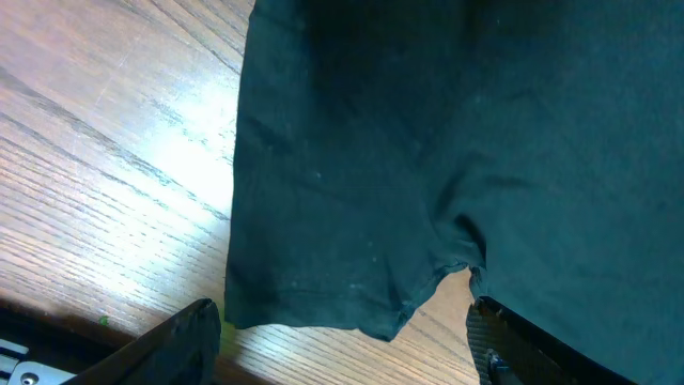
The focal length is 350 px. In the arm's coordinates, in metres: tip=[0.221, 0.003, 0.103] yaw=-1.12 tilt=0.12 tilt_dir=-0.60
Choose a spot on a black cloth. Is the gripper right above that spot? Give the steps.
Black cloth: at (462, 126)
Spot straight below the gripper: (321, 174)
Gap right in the picture ≈ 0.080 m
Gap up in the picture ≈ 0.028 m
Picture right, in the arm's axes = (cos(yaw), sin(yaw)) = (cos(-1.12), sin(-1.12)) = (0.436, -0.900)
Picture up, in the arm's axes = (-sin(yaw), cos(yaw)) = (0.900, 0.436)
Move = gap right × picture right + gap up × picture up = 0.080 × (0.436, -0.900) + 0.028 × (0.900, 0.436) = (0.060, -0.060) m
Goal = tip + move = (0.221, 0.003) + (0.060, -0.060) = (0.281, -0.057) m
Distance to move = √(0.060² + (-0.060)²) = 0.085 m
Lined up (within 0.02 m)? 0.085 ≥ 0.02, so no
